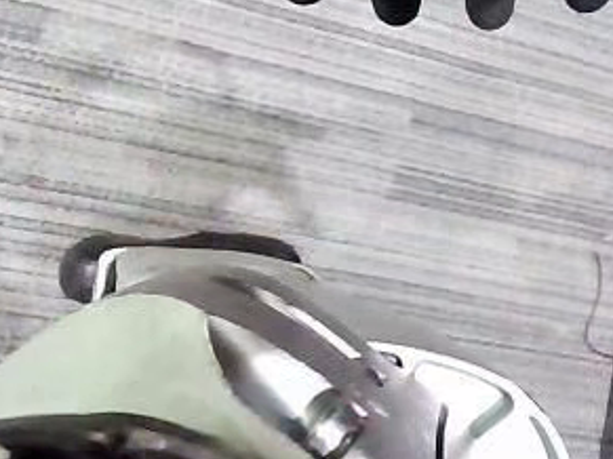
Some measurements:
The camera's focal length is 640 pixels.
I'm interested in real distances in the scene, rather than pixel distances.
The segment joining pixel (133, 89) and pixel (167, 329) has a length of 0.45 m.
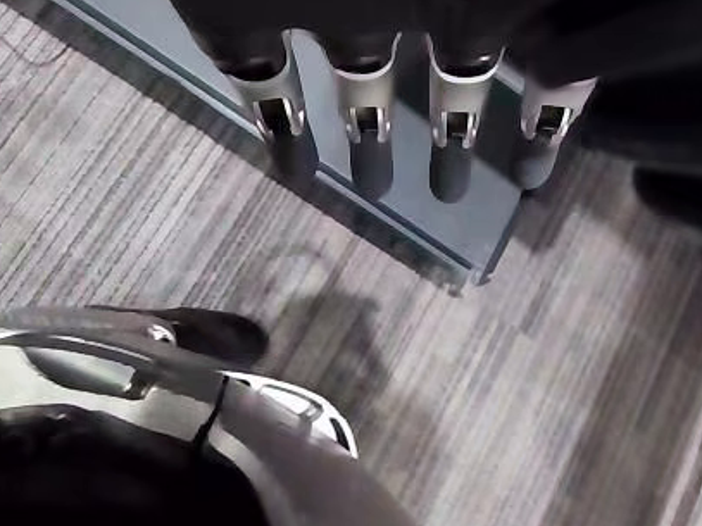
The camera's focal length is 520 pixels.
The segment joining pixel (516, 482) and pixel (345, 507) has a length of 0.60 m.
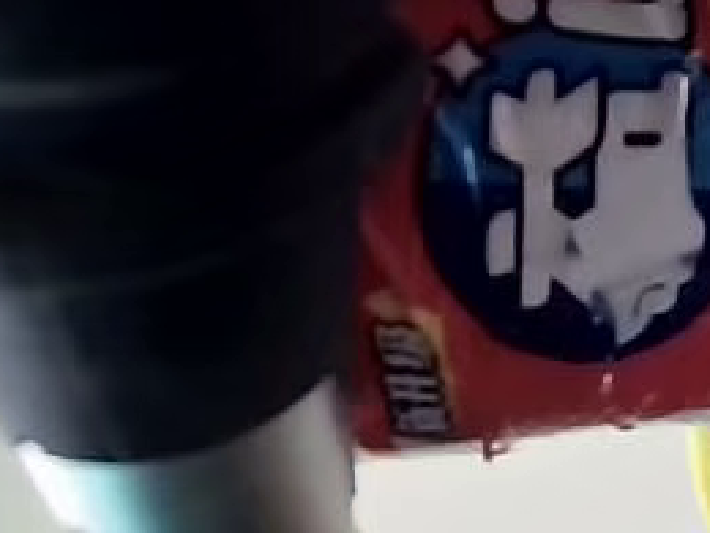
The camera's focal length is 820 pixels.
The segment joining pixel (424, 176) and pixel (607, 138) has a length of 0.02 m.
